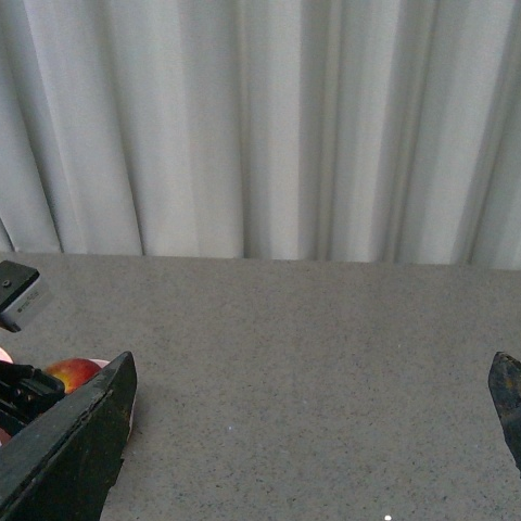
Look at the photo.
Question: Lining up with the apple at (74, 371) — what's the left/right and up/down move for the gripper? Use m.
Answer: Left by 0.174 metres and down by 0.192 metres

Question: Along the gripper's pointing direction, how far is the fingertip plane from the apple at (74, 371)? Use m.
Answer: 0.196 metres

